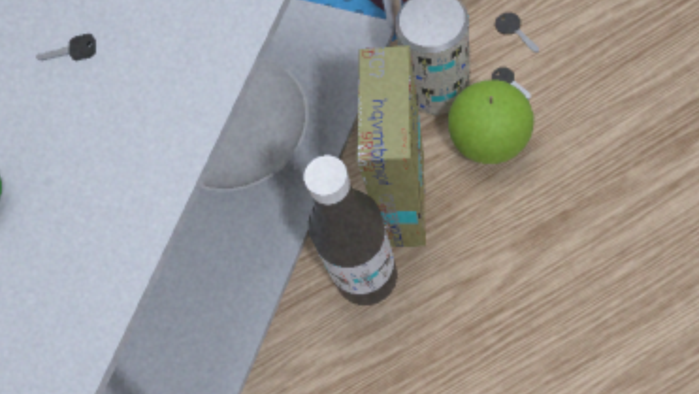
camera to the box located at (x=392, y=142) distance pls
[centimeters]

61.7cm

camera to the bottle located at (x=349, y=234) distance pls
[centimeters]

62.7cm

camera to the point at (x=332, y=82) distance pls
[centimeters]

86.1cm

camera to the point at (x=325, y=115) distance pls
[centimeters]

84.6cm

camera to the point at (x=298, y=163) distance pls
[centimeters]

82.9cm

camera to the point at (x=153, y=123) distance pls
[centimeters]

56.6cm

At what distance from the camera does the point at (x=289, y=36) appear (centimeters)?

89.1cm

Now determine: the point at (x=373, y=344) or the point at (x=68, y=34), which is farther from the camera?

the point at (x=373, y=344)

